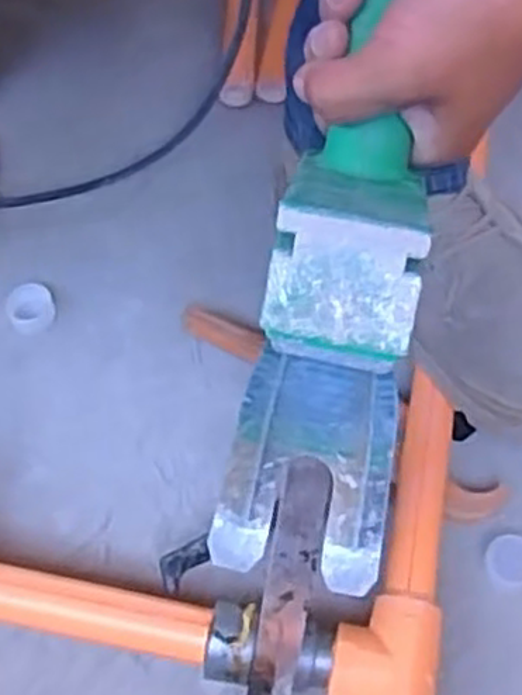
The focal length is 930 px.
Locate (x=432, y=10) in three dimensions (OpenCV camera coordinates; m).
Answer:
(0.060, -0.118, 0.312)

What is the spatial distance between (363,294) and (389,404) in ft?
0.227

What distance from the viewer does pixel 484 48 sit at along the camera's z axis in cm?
31.4

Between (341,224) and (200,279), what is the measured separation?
32.2cm

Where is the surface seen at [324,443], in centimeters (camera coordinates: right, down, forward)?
(2.4, 3.5, 35.6)

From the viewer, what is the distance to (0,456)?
22.05 inches

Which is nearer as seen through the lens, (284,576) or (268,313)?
(268,313)

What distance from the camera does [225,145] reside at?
0.670m

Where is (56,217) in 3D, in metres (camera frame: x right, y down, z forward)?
(-0.142, -0.092, 0.649)

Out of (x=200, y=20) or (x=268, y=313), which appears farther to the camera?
(x=200, y=20)

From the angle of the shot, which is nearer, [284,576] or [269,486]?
[269,486]

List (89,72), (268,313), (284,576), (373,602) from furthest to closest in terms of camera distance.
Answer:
(89,72)
(373,602)
(284,576)
(268,313)

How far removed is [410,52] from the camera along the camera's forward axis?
0.318m

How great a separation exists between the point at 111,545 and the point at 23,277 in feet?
0.631

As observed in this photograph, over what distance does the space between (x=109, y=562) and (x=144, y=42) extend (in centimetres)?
41.2

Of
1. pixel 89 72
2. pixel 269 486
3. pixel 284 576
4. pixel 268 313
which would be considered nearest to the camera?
pixel 268 313

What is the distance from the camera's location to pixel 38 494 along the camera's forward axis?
21.61 inches

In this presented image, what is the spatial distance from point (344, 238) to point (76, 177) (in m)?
0.413

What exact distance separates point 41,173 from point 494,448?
36.6 centimetres

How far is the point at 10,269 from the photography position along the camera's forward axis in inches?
24.62

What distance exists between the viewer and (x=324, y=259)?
0.999 feet

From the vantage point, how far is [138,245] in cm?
63.5

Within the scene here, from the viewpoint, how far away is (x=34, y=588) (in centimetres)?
47.9
